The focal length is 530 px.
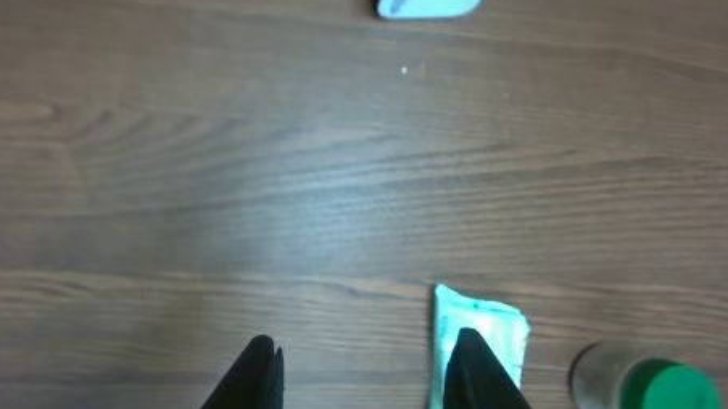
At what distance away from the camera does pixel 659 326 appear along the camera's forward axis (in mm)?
485

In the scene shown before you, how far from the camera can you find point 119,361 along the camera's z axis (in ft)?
1.237

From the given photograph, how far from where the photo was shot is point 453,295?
43.9cm

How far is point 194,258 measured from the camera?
394mm

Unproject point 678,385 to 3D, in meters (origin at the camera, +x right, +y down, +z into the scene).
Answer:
(0.227, 0.130, 0.388)

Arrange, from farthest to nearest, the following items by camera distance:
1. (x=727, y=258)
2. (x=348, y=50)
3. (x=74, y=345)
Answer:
(x=727, y=258) → (x=348, y=50) → (x=74, y=345)

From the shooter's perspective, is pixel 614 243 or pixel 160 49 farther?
pixel 614 243

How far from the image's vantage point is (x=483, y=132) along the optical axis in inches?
18.01

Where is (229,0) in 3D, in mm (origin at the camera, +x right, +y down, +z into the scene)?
(-109, -166, 413)

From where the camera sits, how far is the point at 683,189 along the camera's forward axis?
1.647 feet

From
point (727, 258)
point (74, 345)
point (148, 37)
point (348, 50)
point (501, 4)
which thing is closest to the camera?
point (74, 345)

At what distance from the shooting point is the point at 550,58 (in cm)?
47.8

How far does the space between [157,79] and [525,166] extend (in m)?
0.317

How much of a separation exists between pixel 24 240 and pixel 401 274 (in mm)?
283

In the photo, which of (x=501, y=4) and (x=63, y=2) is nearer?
(x=63, y=2)

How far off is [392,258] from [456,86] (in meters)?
0.160

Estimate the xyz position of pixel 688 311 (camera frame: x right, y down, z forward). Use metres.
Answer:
(0.298, 0.098, 0.493)

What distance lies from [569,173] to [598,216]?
4.7 centimetres

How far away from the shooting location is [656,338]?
1.584 ft

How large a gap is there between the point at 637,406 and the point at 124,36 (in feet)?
1.538

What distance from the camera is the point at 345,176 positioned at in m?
0.426

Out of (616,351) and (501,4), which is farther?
(501,4)

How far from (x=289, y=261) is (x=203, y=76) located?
0.527ft
